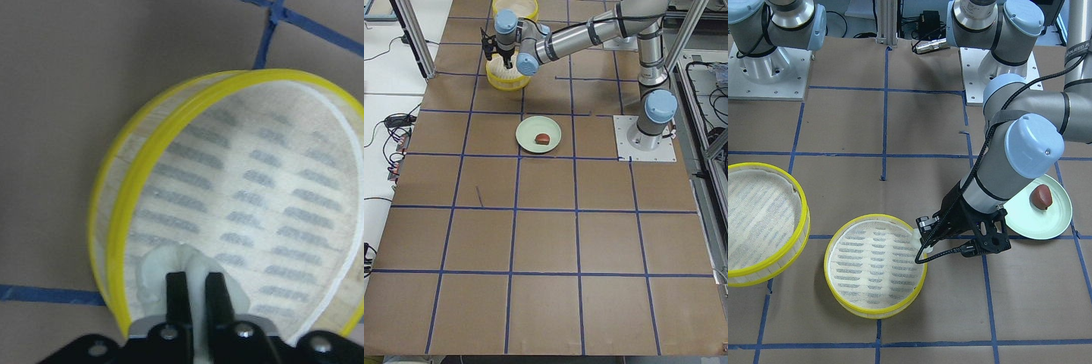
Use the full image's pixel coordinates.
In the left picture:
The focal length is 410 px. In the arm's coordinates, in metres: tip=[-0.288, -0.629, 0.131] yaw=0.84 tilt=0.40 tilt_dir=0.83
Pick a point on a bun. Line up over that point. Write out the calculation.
Bun: at (163, 266)
Where the gripper would land: (105, 217)
Offset right in the image ≈ -0.008 m, after correcting for the viewing angle (in raw pixels, the point is right of the landing spot)
Offset up in the image ≈ 0.010 m, after correcting for the viewing angle (in raw pixels, the point is below the landing spot)
Image right, in the arm's axes = (cos(yaw), sin(yaw)) = (cos(0.84), sin(0.84)) = (0.667, 0.745)
Image up, in the arm's axes = (-sin(yaw), cos(yaw)) = (-0.745, 0.667)
Move = offset right × image right + offset up × image up = -0.008 × (0.667, 0.745) + 0.010 × (-0.745, 0.667) = (-0.013, 0.001) m
Target = tip + move = (-0.288, -0.629) + (-0.013, 0.001) = (-0.301, -0.628) m
Distance to move = √((-0.013)² + 0.001²) = 0.013 m
Lined up to begin with (within 0.02 m)? 0.013 < 0.02, so yes
